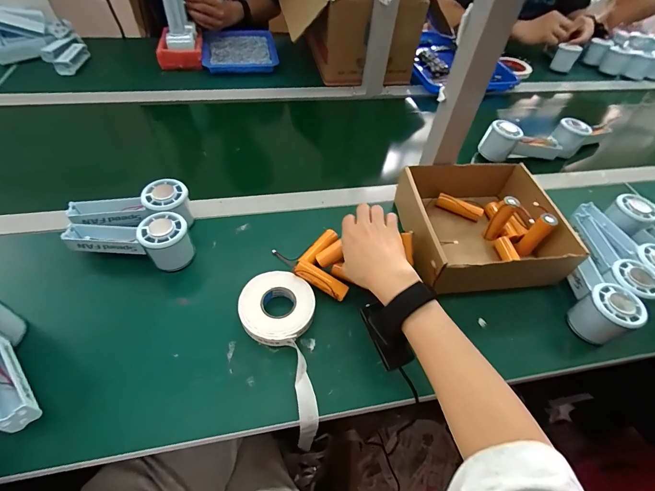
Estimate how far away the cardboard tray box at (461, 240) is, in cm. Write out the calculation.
Endpoints: (402, 228), (572, 228)
True size ≈ 24.9 cm
Size in the image = 572 − 402 = 170 px
Focal length ≈ 340 px
Distance from the camera = focal length × true size / size in the image = 340 × 24.9 / 170 = 49.8 cm
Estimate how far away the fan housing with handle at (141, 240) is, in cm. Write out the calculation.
Endpoints: (64, 241), (192, 241)
True size ≈ 16.8 cm
Size in the image = 192 − 64 = 128 px
Distance from the camera = focal length × true size / size in the image = 340 × 16.8 / 128 = 44.6 cm
